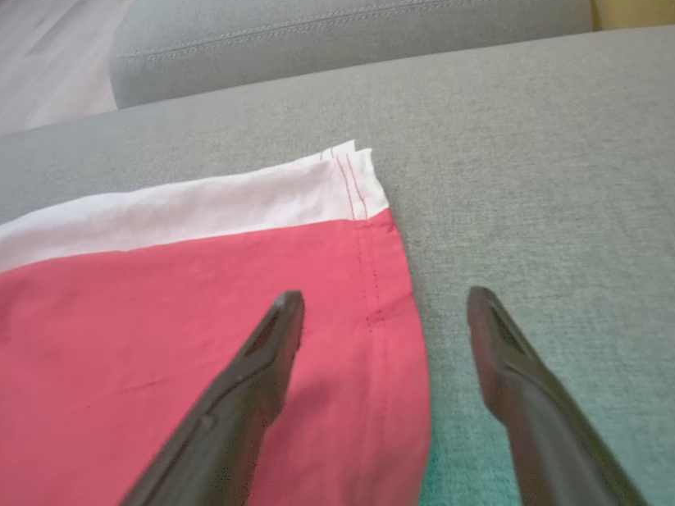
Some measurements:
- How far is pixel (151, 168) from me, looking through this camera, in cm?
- I'd estimate 24.4 centimetres.
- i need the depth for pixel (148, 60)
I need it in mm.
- Around 470 millimetres.
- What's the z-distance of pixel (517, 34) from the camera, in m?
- Roughly 0.399 metres from the viewpoint.
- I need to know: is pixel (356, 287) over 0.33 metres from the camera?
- No
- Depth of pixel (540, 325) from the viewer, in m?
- Its depth is about 0.134 metres.
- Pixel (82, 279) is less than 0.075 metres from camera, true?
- No
